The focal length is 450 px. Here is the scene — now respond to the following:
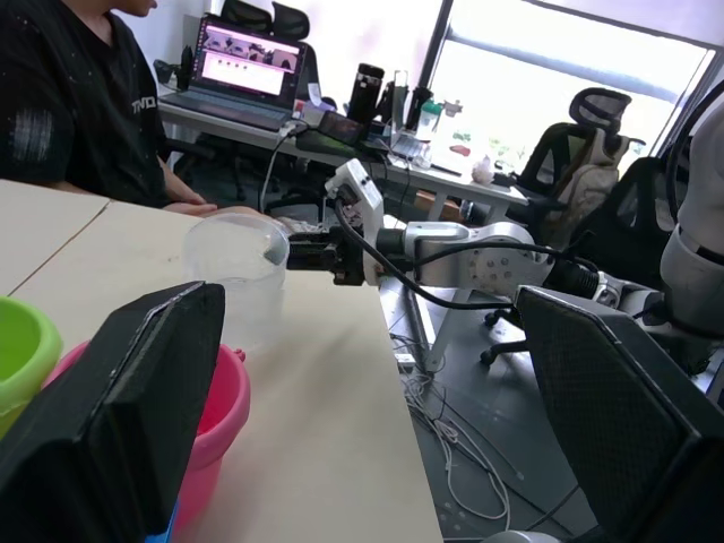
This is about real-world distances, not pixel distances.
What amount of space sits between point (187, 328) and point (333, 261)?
0.371 metres

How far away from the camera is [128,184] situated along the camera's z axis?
0.938 metres

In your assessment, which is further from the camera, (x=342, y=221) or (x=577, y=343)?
(x=342, y=221)

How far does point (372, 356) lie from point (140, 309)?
39.6 centimetres

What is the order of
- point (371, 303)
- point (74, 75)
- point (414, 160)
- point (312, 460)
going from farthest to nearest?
1. point (414, 160)
2. point (74, 75)
3. point (371, 303)
4. point (312, 460)

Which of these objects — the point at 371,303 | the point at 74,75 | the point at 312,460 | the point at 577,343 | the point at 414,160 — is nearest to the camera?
the point at 577,343

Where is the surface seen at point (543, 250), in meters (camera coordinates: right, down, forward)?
(0.158, -0.019, 0.378)

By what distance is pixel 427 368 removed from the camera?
4.895 feet

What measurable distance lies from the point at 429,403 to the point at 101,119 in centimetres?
112.0

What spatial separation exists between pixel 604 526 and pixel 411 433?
1.095 feet

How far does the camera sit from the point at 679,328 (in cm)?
34.0

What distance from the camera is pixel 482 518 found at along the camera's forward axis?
3.445 ft

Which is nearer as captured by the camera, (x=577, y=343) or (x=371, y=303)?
(x=577, y=343)

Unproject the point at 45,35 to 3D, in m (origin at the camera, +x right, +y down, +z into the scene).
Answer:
(-0.542, -0.412, 0.765)

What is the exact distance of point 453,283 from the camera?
1.380 ft

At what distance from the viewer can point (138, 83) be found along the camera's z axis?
958 mm

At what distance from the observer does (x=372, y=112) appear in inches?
45.62

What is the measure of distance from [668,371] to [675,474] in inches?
0.54

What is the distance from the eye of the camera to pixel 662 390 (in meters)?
0.060

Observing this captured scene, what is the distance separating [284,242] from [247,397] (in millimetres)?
173

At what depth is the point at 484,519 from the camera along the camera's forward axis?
1.049 meters

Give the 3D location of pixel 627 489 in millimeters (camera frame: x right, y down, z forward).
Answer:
(40, 32, 65)
